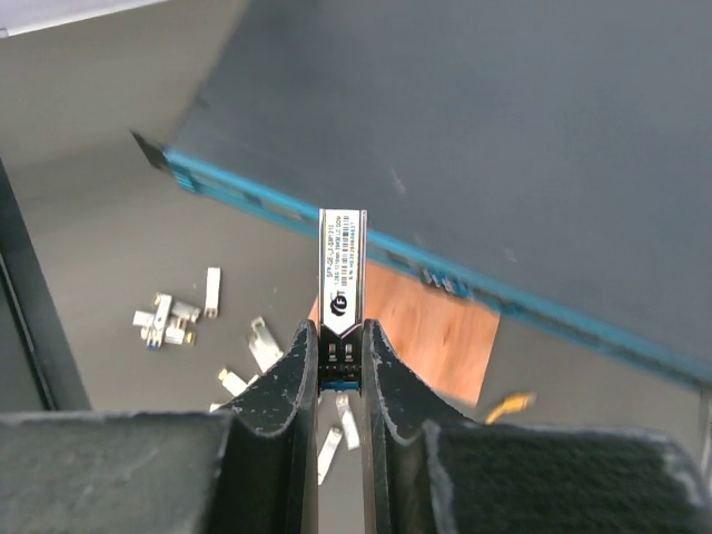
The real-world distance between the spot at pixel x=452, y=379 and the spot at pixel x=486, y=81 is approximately 35.2 centimetres.
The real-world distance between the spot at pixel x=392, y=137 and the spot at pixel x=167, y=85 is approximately 45.6 centimetres.
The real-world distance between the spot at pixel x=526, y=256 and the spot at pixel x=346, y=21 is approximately 17.2 centimetres.
